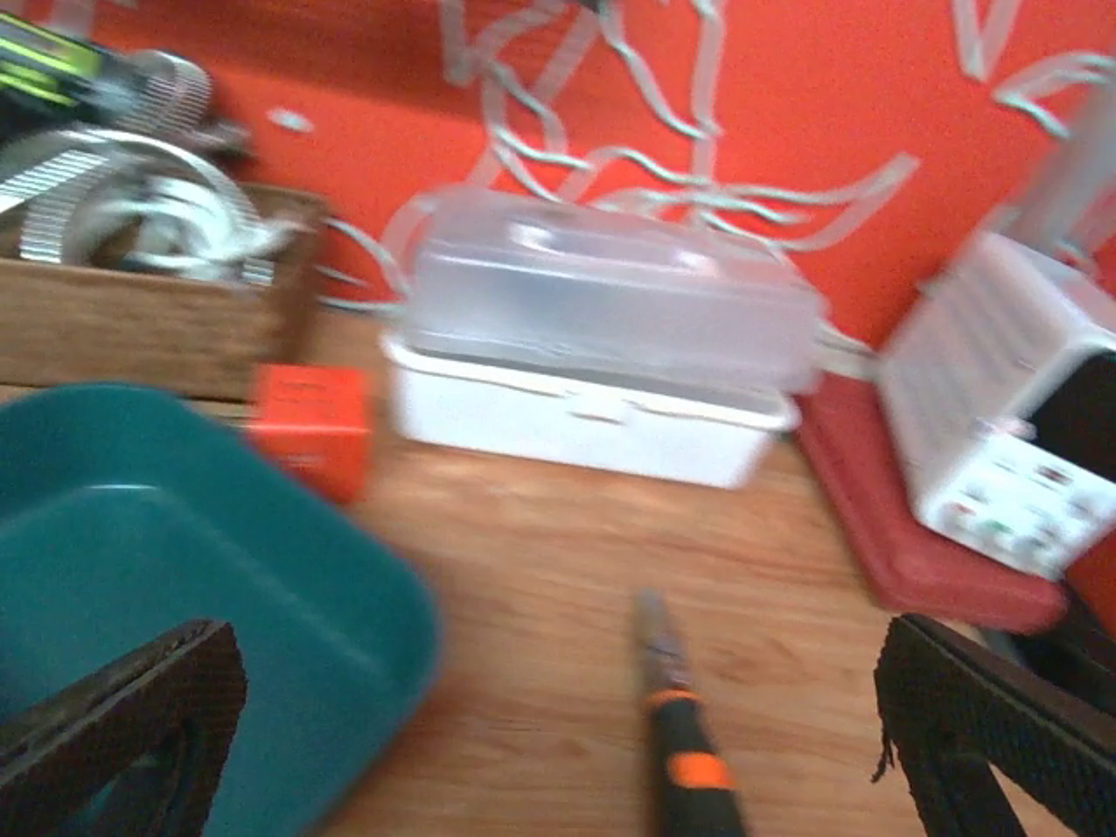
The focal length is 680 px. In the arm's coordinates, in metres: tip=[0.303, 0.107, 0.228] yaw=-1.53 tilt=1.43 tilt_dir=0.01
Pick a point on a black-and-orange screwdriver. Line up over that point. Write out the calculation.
Black-and-orange screwdriver: pixel (689, 759)
Spot straight below the gripper: below the picture
Offset right in the picture ≈ 0.097 m
Offset up in the picture ≈ 0.092 m
Picture right, in the arm's axes = (cos(yaw), sin(yaw)) = (cos(-1.53), sin(-1.53)) = (0.041, -0.999)
Picture up, in the arm's axes = (-sin(yaw), cos(yaw)) = (0.999, 0.041)
Move = offset right × picture right + offset up × picture up = 0.097 × (0.041, -0.999) + 0.092 × (0.999, 0.041) = (0.096, -0.093) m
Target = tip + move = (0.303, 0.107) + (0.096, -0.093) = (0.399, 0.014) m
Length of the move = √(0.096² + (-0.093)²) = 0.134 m
Lined up to begin with (within 0.02 m)? 0.134 ≥ 0.02, so no
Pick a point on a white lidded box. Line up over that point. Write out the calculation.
White lidded box: pixel (611, 349)
Spot straight below the gripper: below the picture
Offset right in the picture ≈ 0.055 m
Offset up in the picture ≈ 0.301 m
Picture right, in the arm's axes = (cos(yaw), sin(yaw)) = (cos(-1.53), sin(-1.53)) = (0.041, -0.999)
Picture up, in the arm's axes = (-sin(yaw), cos(yaw)) = (0.999, 0.041)
Move = offset right × picture right + offset up × picture up = 0.055 × (0.041, -0.999) + 0.301 × (0.999, 0.041) = (0.303, -0.043) m
Target = tip + move = (0.303, 0.107) + (0.303, -0.043) = (0.606, 0.064) m
Length of the move = √(0.303² + (-0.043)²) = 0.306 m
Lined up to begin with (within 0.02 m)? 0.306 ≥ 0.02, so no
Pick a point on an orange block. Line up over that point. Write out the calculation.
Orange block: pixel (311, 428)
Spot straight below the gripper: below the picture
Offset right in the picture ≈ -0.102 m
Offset up in the picture ≈ 0.227 m
Picture right, in the arm's axes = (cos(yaw), sin(yaw)) = (cos(-1.53), sin(-1.53)) = (0.041, -0.999)
Picture up, in the arm's axes = (-sin(yaw), cos(yaw)) = (0.999, 0.041)
Move = offset right × picture right + offset up × picture up = -0.102 × (0.041, -0.999) + 0.227 × (0.999, 0.041) = (0.223, 0.111) m
Target = tip + move = (0.303, 0.107) + (0.223, 0.111) = (0.526, 0.218) m
Length of the move = √(0.223² + 0.111²) = 0.249 m
Lined up to begin with (within 0.02 m)? 0.249 ≥ 0.02, so no
